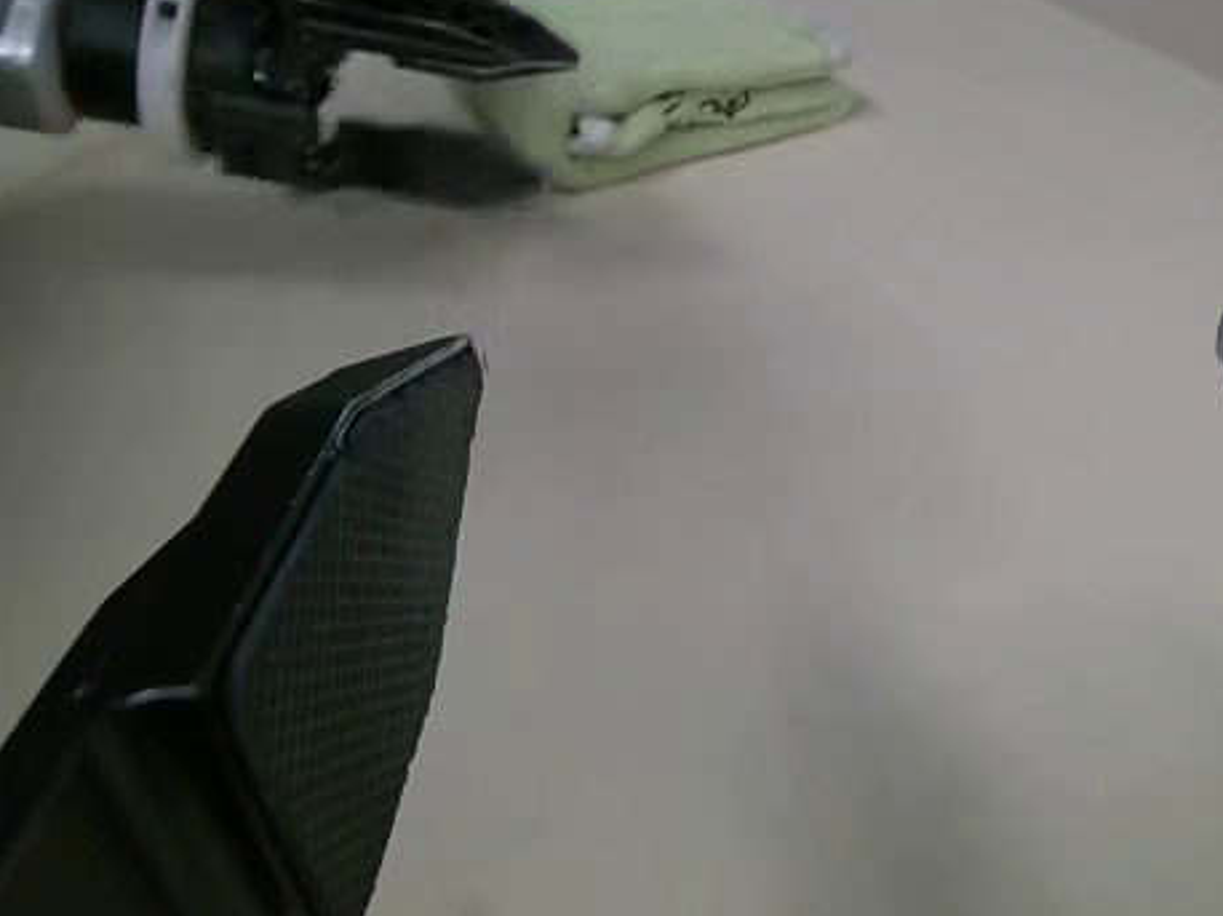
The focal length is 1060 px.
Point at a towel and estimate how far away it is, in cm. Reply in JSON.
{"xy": [698, 70], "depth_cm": 43.6}
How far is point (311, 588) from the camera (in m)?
0.064
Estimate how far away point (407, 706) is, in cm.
7.7
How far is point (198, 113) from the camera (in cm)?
30.8
